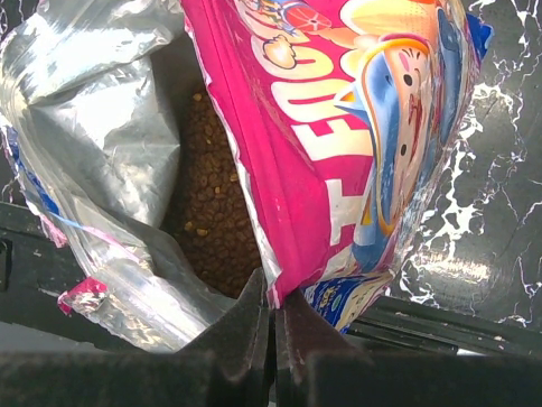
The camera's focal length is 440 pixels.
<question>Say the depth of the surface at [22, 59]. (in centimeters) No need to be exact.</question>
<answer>22 cm, roughly.</answer>
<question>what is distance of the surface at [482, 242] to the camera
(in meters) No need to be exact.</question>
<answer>Around 0.41 m.</answer>
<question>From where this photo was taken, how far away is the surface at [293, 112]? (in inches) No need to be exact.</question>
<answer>I'd estimate 5 in.</answer>
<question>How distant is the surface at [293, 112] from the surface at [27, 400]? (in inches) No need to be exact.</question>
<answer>Approximately 4 in.</answer>
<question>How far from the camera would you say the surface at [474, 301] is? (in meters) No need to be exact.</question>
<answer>Around 0.42 m.</answer>
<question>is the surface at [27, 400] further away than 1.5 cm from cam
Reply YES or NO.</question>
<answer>YES.</answer>
